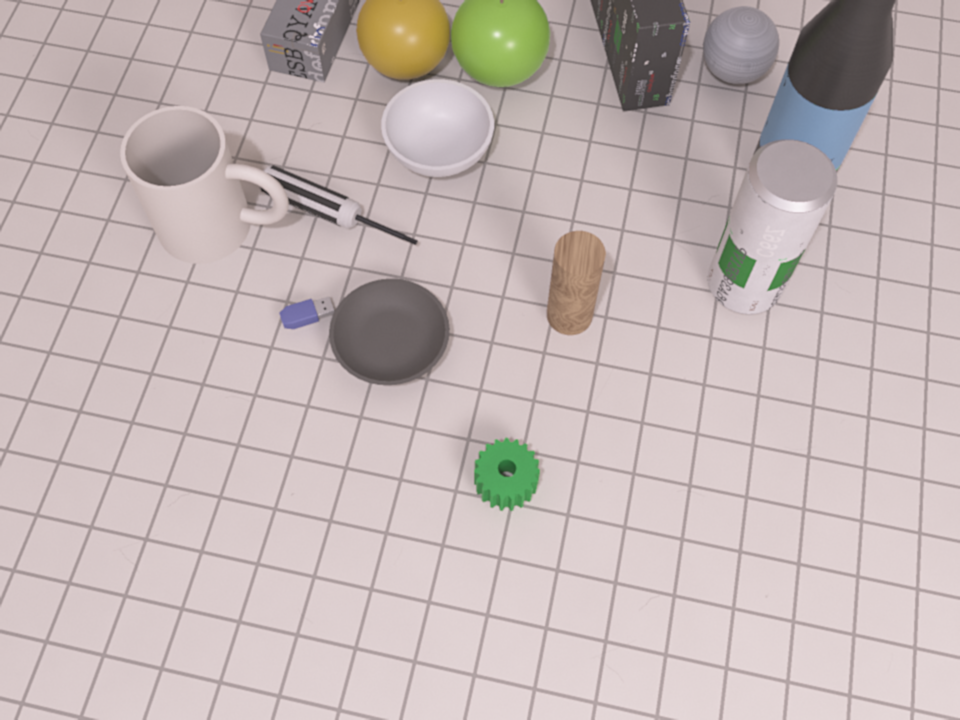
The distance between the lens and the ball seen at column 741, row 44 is 79.3 cm.
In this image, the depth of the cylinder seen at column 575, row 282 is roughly 67.8 cm.
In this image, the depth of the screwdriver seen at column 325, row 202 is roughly 76.4 cm.
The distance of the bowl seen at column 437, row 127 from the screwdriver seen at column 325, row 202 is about 11.3 cm.
